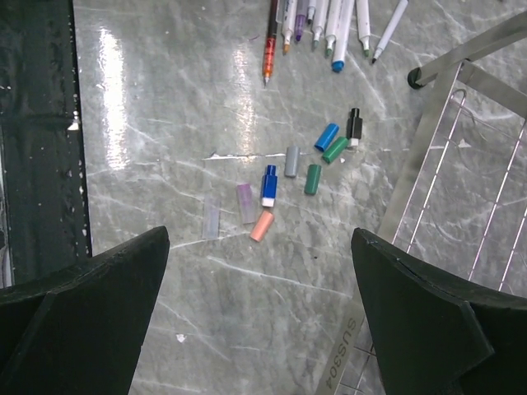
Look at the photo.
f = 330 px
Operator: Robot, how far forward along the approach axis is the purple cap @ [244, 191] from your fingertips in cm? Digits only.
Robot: 12.9
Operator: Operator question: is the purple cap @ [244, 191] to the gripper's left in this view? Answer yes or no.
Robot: yes
